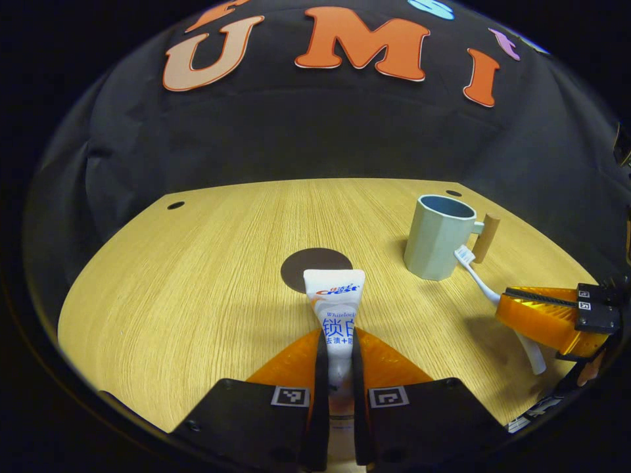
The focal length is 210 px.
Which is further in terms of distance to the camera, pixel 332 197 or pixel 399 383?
pixel 332 197

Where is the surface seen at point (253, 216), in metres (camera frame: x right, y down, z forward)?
(-0.132, -0.048, 0.431)

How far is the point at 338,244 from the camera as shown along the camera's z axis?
353 millimetres

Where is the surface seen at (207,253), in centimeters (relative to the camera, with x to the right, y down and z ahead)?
(-18.9, 3.1, 33.1)

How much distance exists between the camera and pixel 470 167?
49.1cm

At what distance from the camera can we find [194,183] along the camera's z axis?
1.533 ft

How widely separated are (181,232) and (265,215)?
0.19 m

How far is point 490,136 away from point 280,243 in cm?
67.8

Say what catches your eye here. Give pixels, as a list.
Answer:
- toothpaste (334,309)

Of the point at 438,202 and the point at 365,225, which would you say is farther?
the point at 365,225

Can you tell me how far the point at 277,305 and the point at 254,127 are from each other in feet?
1.30

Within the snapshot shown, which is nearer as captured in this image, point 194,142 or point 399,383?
point 399,383

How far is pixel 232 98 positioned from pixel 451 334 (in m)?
0.58

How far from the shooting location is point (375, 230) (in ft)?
1.26

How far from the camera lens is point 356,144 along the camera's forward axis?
44.0 cm

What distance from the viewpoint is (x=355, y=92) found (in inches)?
13.27

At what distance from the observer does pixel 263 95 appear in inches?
12.83

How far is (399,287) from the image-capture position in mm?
259
